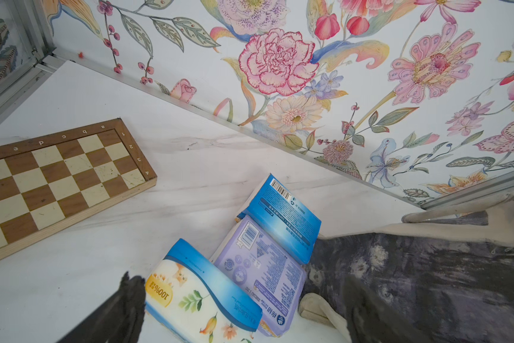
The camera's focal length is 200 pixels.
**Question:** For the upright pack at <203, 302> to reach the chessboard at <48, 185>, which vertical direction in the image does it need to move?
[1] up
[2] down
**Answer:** 1

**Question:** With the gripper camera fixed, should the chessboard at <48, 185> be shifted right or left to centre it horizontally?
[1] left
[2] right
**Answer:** 2

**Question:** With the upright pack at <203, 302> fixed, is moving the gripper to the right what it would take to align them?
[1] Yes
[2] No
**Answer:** 2

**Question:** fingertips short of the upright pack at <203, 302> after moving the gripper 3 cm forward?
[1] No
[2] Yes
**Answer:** 2

